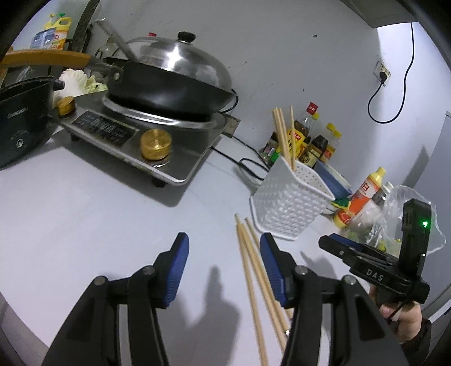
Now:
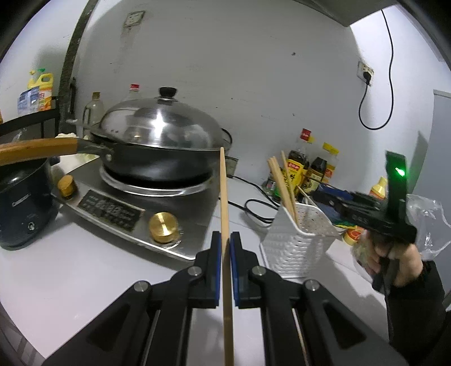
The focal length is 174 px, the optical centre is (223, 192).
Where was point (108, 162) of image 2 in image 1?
[114, 84]
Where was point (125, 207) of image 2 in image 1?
[120, 126]
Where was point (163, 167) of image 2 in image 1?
[168, 94]
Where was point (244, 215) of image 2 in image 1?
[237, 170]
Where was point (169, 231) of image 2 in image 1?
[161, 146]
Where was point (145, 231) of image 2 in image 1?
[135, 148]
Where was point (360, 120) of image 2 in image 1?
[368, 111]
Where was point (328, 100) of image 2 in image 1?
[340, 86]
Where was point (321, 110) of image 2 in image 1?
[331, 93]
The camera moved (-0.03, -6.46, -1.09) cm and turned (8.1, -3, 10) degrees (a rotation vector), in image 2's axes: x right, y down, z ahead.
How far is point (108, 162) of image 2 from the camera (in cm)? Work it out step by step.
Same point in image 1: (114, 84)
Lens distortion: too large to triangulate
Estimated depth ≈ 24.5 cm
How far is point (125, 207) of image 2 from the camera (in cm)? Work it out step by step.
Same point in image 1: (120, 126)
Lens distortion: too large to triangulate
Estimated depth ≈ 24.6 cm
